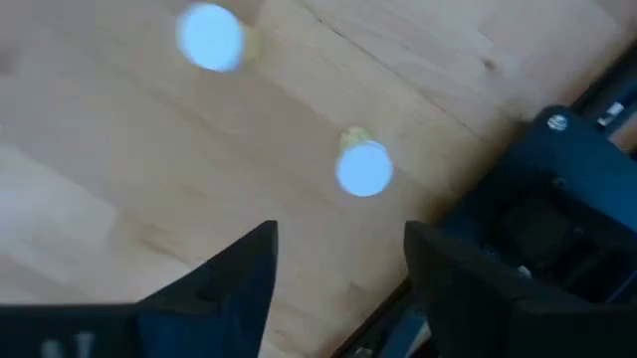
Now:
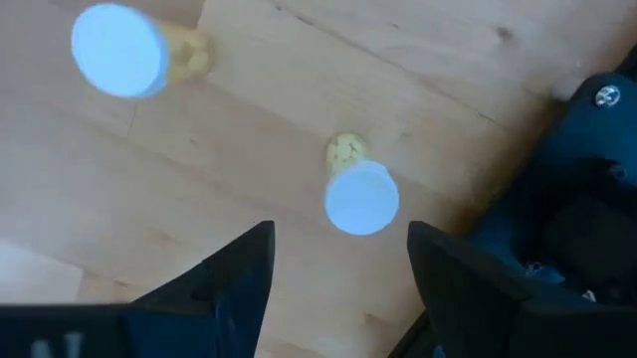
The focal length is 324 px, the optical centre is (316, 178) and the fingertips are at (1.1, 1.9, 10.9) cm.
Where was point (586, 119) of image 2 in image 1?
[540, 139]
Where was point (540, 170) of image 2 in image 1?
[501, 174]
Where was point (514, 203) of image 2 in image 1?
[478, 199]
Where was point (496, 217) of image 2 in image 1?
[463, 210]
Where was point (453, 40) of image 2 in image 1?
[449, 64]
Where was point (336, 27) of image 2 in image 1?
[361, 41]
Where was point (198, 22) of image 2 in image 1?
[256, 20]
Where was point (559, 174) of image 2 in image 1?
[515, 179]
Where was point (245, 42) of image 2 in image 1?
[290, 42]
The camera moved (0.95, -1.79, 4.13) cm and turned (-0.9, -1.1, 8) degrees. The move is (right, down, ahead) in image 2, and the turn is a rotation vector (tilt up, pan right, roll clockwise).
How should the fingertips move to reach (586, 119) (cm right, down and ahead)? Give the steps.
Match in image 1: (540, 139)
Lens distortion: small
With the camera's turn undone = (540, 139) rotated by (0.9, 1.1, -8) degrees = (542, 102)
Shift in x = 542 - 586 = -44 px
Pixels from centre = 542 - 316 = 226 px
Depth = (focal length · move right - pixels from centre · move ahead) / shift = (324 · 0.95 - 226 · 4.13) / (-44) = (307.8 - 933.38) / (-44) = -625.58 / (-44) = 14.2 cm
Right of the camera ≈ 12.0 cm
Down from the camera ≈ -2.6 cm
From the fingertips = (right, down, depth) - fingertips = (12.0, -2.6, 14.2) - (1.1, 1.9, 10.9) = (10.9, -4.5, 3.3) cm
Between the fingers? no
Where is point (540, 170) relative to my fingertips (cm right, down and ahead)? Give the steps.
Match in image 1: (501, 174)
Lens distortion: small
With the camera's turn undone = (501, 174) rotated by (0.9, 1.1, -8) degrees = (507, 142)
Shift in x = 507 - 540 = -33 px
Pixels from centre = 507 - 316 = 191 px
Depth = (focal length · move right - pixels from centre · move ahead) / shift = (324 · 0.95 - 191 · 4.13) / (-33) = (307.8 - 788.83) / (-33) = -481.03 / (-33) = 14.6 cm
Right of the camera = (x - centre x) · depth / focal length = (540 - 316) · 14.6 / 324 = 10.1 cm
Down from the camera = (y - centre y) · depth / focal length = (170 - 178) · 14.6 / 324 = -0.4 cm
From the fingertips = (right, down, depth) - fingertips = (10.1, -0.4, 14.6) - (1.1, 1.9, 10.9) = (9.0, -2.3, 3.7) cm
Between the fingers? no
